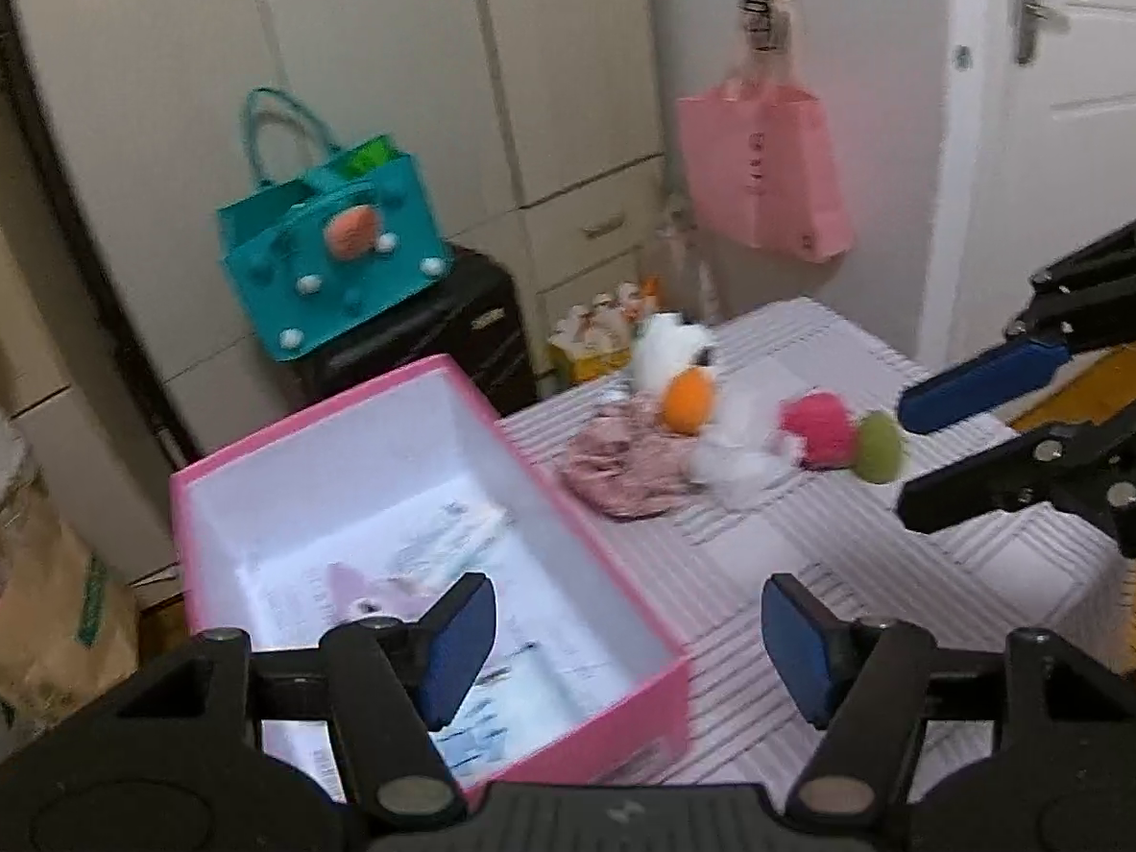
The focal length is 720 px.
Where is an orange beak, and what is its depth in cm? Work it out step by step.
Location: (687, 396)
Opposite edges: (674, 431), (705, 369)
Size in pixels = √((705 - 674)² + (431 - 369)²) = 69 px
Physical size ≈ 5.2 cm
Depth = focal length · physical size / size in pixels = 720 · 5.2 / 69 = 54.3 cm
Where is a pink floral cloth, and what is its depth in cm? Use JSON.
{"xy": [624, 463], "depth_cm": 49.6}
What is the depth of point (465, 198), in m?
1.200
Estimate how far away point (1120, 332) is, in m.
0.180
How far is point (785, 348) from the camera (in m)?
0.636
